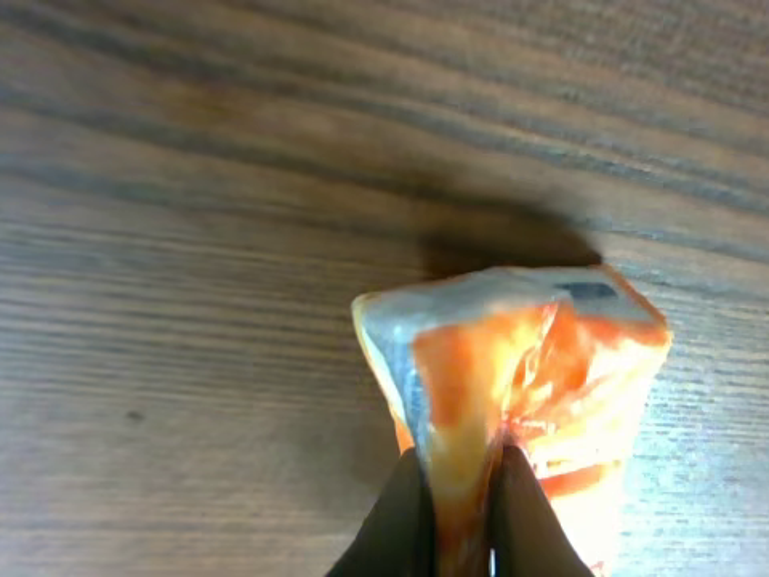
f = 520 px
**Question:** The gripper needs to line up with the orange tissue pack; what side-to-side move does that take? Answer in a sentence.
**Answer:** Seen from the wrist camera, the orange tissue pack is offset from the fingertips by 10 mm right.

